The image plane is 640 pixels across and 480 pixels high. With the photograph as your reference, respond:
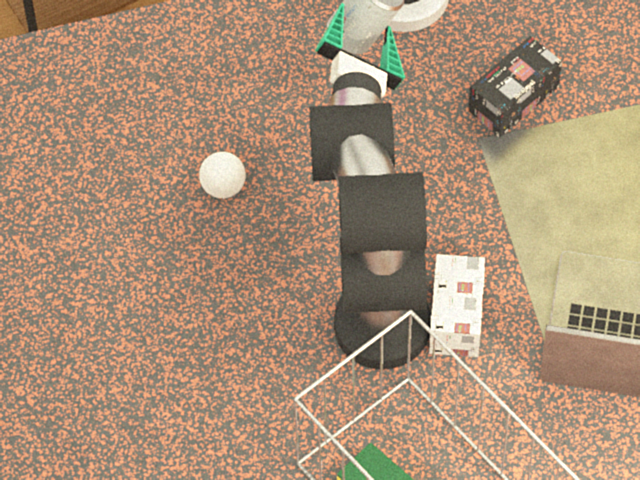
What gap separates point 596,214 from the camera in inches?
155.74

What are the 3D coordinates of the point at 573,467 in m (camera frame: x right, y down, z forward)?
(0.356, 0.319, 3.749)

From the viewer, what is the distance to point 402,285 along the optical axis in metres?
3.678

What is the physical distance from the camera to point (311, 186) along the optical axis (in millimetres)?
3989

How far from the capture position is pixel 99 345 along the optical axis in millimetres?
3857

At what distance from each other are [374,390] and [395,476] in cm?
15.9

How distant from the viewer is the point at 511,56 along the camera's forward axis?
4.016 m

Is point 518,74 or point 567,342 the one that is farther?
point 518,74

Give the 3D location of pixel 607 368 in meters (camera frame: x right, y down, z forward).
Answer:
(0.401, 0.179, 3.719)

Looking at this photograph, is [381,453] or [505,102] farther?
[505,102]

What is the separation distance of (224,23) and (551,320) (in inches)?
28.37

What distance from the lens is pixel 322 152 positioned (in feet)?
12.181

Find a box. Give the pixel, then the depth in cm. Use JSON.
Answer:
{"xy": [457, 304], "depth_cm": 380.2}

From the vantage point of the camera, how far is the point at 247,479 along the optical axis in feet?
12.291

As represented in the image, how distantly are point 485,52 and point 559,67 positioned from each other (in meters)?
0.141

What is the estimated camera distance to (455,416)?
3750mm

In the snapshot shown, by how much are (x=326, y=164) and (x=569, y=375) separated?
45.7 centimetres
